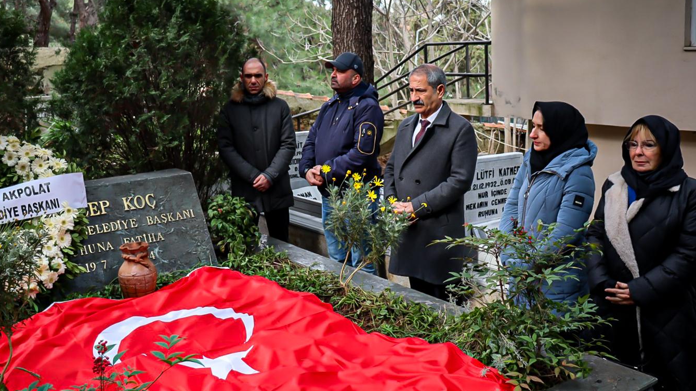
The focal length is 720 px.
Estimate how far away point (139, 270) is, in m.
4.852
